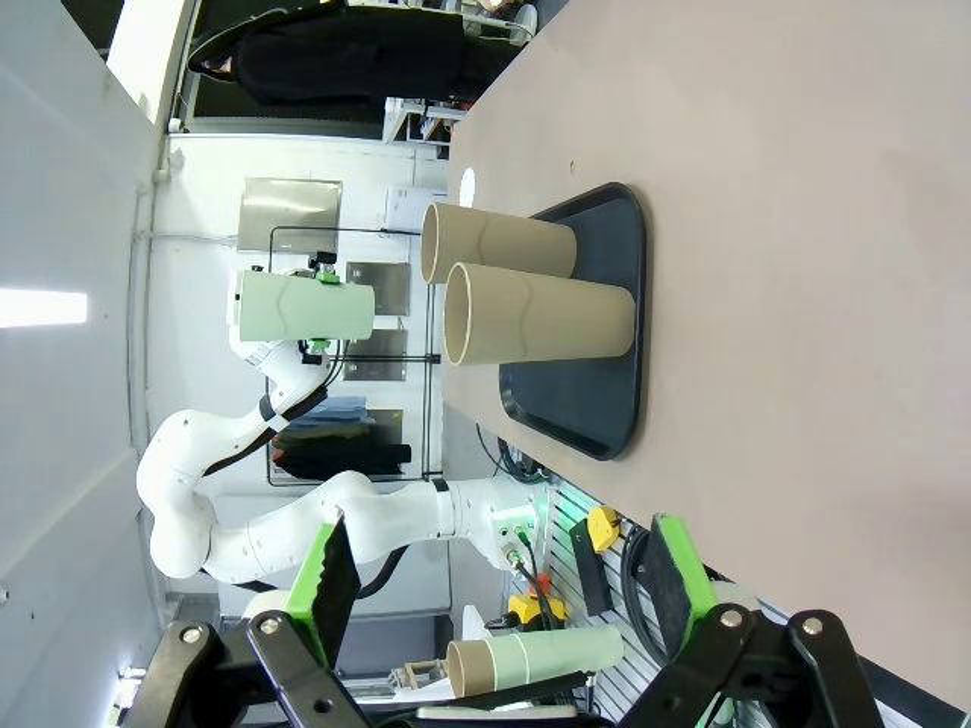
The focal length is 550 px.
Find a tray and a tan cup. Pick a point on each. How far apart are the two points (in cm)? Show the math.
Tray: at (581, 402), depth ≈ 57.6 cm
Tan cup: at (457, 234), depth ≈ 55.2 cm
Gap in the image plane ≈ 21.6 cm
Depth gap = 57.6 − 55.2 = 2.4 cm
Distance = √(gap in the image plane² + depth gap²) = √(21.6² + 2.4²) = 21.7 cm
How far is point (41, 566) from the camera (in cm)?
206.5
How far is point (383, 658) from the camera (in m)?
4.78
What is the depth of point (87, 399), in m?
2.85
